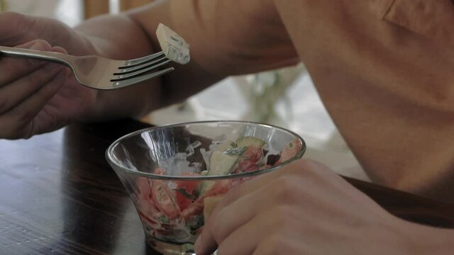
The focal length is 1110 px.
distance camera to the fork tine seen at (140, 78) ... 788 millimetres
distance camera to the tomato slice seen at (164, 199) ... 686 millimetres
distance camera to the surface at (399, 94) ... 932 millimetres
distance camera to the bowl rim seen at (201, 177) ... 667 millimetres
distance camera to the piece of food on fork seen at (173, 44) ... 740 millimetres
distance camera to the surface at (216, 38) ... 1100 millimetres
